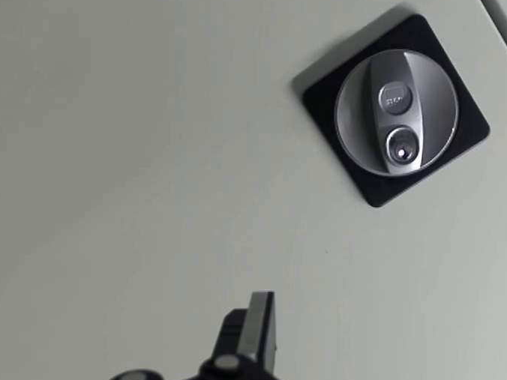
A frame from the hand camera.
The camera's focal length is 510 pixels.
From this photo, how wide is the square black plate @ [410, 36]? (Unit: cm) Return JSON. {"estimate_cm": 8.6}
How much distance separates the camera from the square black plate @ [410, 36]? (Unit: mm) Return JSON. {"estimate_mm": 304}
